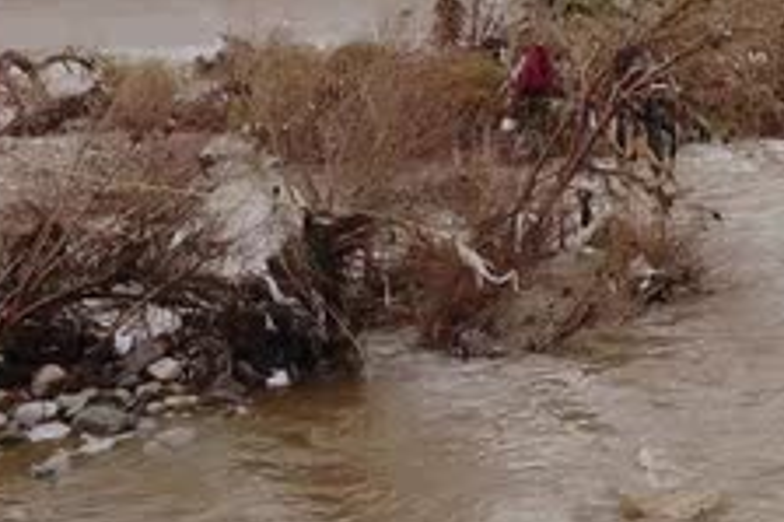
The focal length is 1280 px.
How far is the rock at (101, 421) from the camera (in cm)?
784.8
